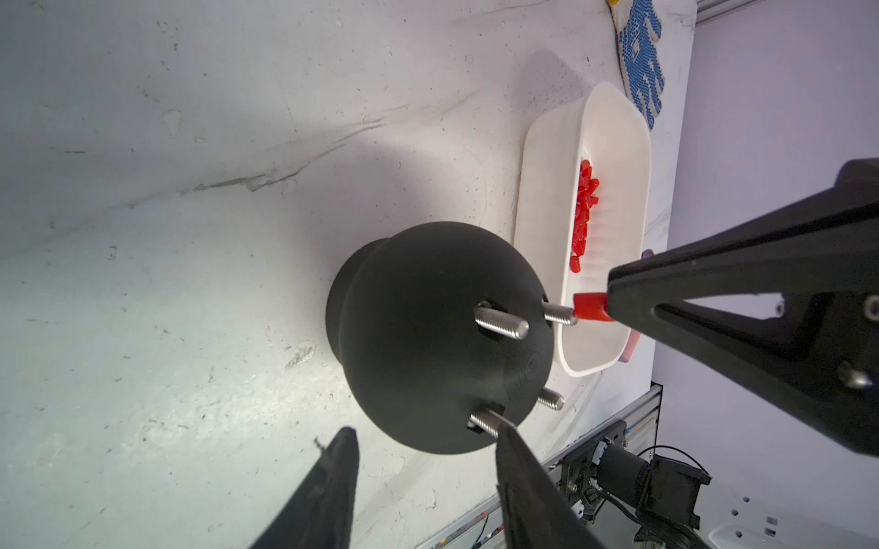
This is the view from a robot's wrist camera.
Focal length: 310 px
Operator: find the forward offset of the white tray at (x=596, y=128) from the fingertips along the tool axis
Robot: Roughly 0.302 metres.
Operator: What's the left-right separation from the fingertips to the white tray at (x=596, y=128)?
Robot: 0.179 metres right.
Operator: Gripper vs the white tray at (x=596, y=128) in the camera picture: move up or move down to point straight at it?
Robot: Up.
